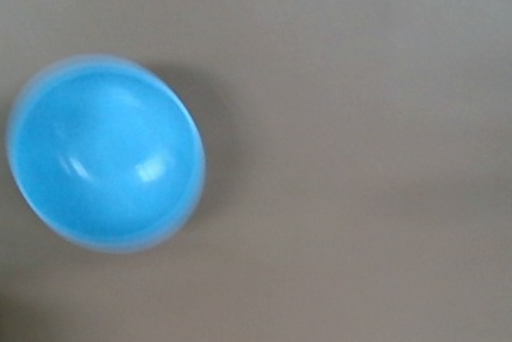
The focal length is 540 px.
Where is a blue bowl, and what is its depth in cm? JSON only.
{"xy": [107, 153], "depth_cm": 42.3}
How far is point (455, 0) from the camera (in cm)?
41.2
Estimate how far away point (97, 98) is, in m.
0.401
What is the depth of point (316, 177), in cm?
45.4
